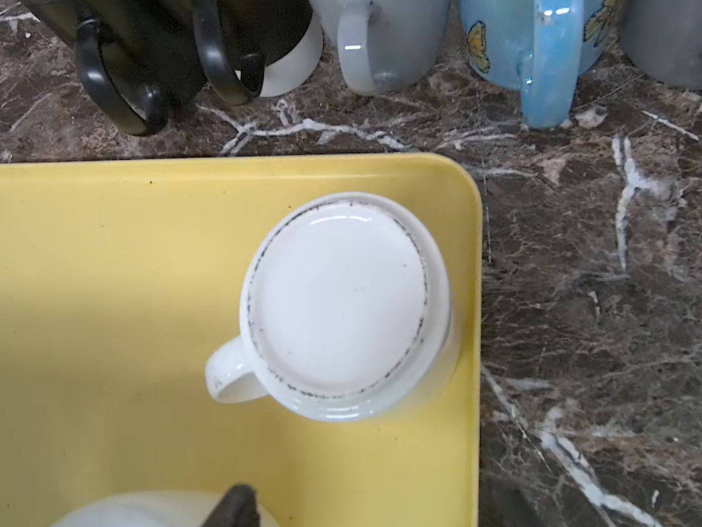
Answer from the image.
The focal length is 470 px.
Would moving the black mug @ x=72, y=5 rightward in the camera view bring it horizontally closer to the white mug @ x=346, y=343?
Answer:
Yes.
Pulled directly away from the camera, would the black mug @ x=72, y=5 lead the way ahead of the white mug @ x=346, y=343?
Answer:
Yes.
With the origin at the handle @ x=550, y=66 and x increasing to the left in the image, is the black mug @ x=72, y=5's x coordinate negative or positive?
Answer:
Positive.
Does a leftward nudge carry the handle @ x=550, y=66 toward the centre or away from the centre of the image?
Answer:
Toward the centre.
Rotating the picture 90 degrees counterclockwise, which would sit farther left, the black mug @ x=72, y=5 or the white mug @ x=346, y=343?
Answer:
The black mug.
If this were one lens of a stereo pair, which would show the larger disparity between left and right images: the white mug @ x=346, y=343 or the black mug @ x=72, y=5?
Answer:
The white mug.
